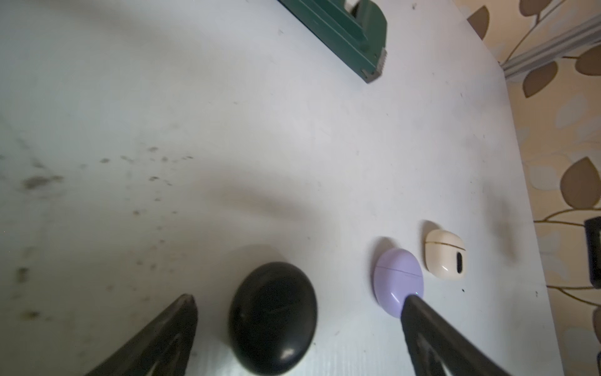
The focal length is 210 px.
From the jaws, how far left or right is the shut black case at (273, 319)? About 13 mm to the left, I think.
